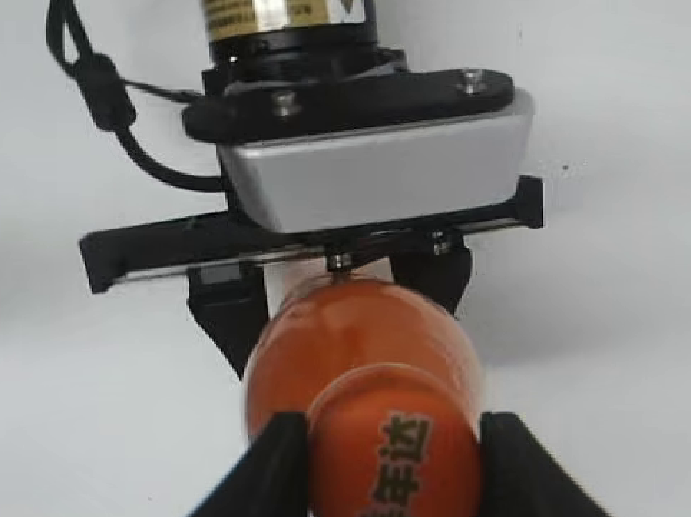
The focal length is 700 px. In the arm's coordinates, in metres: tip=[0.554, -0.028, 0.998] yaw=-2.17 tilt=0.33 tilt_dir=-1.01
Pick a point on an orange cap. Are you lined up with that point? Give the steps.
Orange cap: at (396, 483)
Where the gripper would land: (396, 465)
Error right in the picture ≈ -0.003 m
Error up in the picture ≈ 0.002 m
Picture right, in the arm's axes = (cos(yaw), sin(yaw)) = (cos(-2.17), sin(-2.17)) = (-0.564, -0.826)
Picture up, in the arm's axes = (-sin(yaw), cos(yaw)) = (0.826, -0.564)
Move = error right × picture right + error up × picture up = -0.003 × (-0.564, -0.826) + 0.002 × (0.826, -0.564) = (0.003, 0.001) m
Target = tip + move = (0.554, -0.028) + (0.003, 0.001) = (0.557, -0.027) m
Distance to move = √(0.003² + 0.001²) = 0.003 m
Lined up (within 0.02 m)? 0.003 < 0.02, so yes
